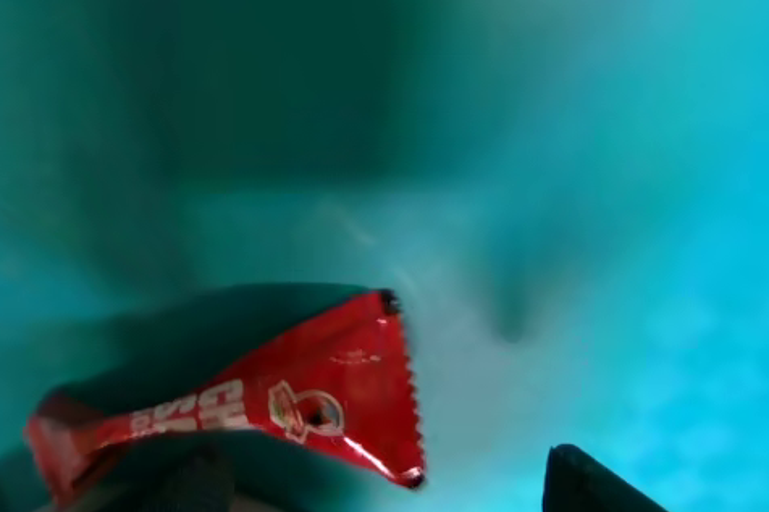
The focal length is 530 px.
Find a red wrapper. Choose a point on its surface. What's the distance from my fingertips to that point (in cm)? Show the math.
Where the fingertips would meet: pixel (384, 465), depth ≈ 9.5 cm
Red wrapper: pixel (317, 390), depth ≈ 9.8 cm
Ahead = object depth - fingertip depth = 9.8 - 9.5 = 0.3 cm
Right of the fingertips ≈ -1.3 cm
Down from the fingertips ≈ -1.3 cm
Distance = √(ahead² + right² + down²) = √(0.3² + (-1.3)² + (-1.3)²) = 1.9 cm
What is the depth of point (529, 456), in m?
0.130
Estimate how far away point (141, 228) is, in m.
0.098
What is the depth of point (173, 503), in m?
0.071
